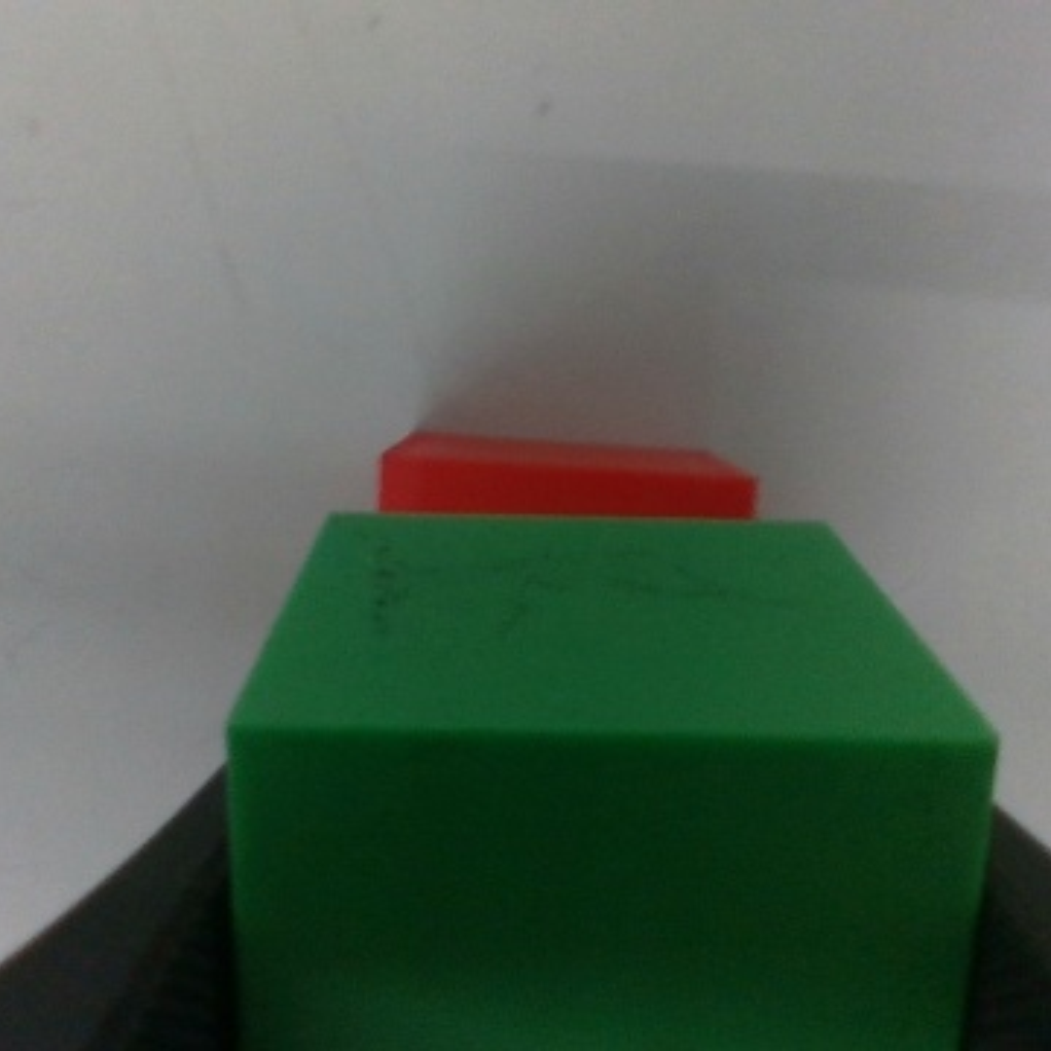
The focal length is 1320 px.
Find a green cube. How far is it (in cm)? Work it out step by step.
Pixel: (614, 745)
Opposite edges: (229, 782), (991, 782)
Size in the image = 991 - 229 = 762 px
Physical size ~ 5.2 cm
Depth = focal length * physical size / size in the image = 1320 * 5.2 / 762 = 9.0 cm
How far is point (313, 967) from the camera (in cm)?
9.3
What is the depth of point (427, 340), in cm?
21.4
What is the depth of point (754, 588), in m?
0.119
